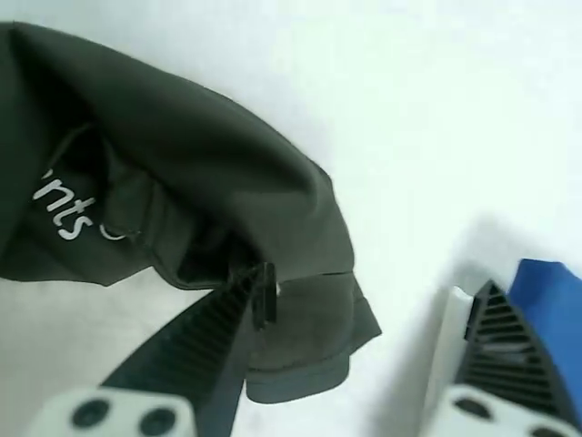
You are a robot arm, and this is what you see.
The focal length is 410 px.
> Need depth of the blue shirt @ x=549, y=300 from the camera. I need it in inches. Format: JSON
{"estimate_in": 6.6}
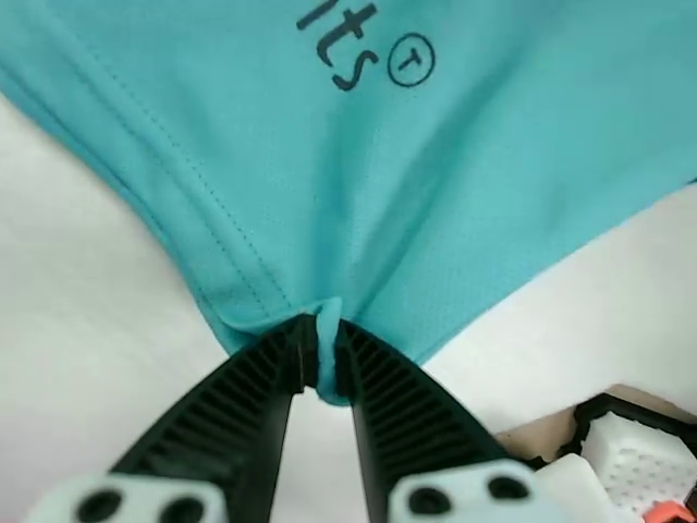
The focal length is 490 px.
> Need depth of the teal shirt @ x=414, y=195 from the camera. I need it in inches. Format: JSON
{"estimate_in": 5.7}
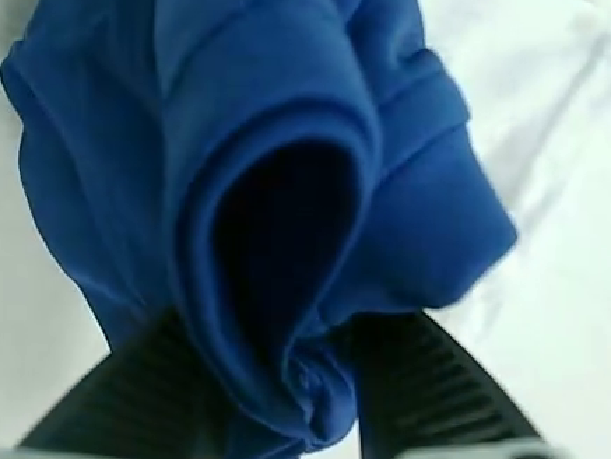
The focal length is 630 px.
> Need depth of the spot at x=262, y=339 from the camera. I need it in inches. Format: JSON
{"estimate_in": 4.4}
